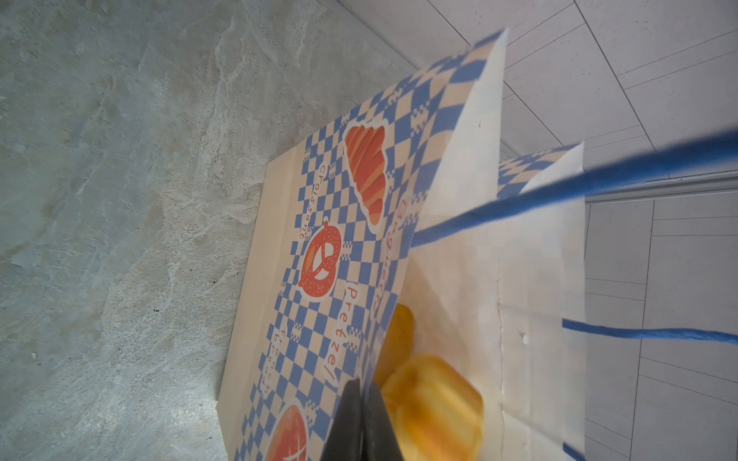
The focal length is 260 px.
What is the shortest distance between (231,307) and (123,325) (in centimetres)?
9.4

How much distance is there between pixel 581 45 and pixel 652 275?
568 millimetres

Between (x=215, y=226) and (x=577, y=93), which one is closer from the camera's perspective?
(x=215, y=226)

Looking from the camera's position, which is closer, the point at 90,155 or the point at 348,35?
the point at 90,155

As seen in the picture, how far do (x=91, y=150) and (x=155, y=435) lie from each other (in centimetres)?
26.8

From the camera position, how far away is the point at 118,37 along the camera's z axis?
0.787 feet

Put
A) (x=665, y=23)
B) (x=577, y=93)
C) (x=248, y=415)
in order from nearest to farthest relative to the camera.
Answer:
(x=248, y=415) < (x=665, y=23) < (x=577, y=93)

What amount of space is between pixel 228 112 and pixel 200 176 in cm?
7.4

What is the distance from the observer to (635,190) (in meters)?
0.665

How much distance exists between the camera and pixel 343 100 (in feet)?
1.177

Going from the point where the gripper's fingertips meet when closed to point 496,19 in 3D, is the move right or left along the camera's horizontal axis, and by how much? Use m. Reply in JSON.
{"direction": "right", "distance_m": 0.199}

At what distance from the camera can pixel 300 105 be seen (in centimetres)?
32.8

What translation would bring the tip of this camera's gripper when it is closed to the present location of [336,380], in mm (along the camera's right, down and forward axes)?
(-13, 15, 30)

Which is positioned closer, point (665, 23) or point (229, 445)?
point (229, 445)

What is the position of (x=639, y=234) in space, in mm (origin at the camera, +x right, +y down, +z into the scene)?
(705, -5, 652)

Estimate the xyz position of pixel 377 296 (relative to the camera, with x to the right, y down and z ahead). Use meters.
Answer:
(0.006, 0.022, 0.100)

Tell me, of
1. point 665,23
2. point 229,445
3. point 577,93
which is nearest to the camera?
point 229,445

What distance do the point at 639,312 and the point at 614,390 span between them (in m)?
0.193

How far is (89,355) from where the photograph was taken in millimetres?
236

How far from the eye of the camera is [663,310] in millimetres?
595

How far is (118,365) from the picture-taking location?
9.72 inches

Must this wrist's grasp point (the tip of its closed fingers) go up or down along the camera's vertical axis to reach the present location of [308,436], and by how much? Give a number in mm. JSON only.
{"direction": "down", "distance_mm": 46}

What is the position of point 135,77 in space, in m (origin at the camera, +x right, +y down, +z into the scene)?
(-0.217, -0.143, 0.247)

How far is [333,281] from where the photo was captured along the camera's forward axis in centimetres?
15.1

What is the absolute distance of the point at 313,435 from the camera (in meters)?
0.127

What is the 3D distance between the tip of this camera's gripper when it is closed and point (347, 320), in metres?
0.038

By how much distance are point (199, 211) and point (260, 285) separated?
10.5 centimetres
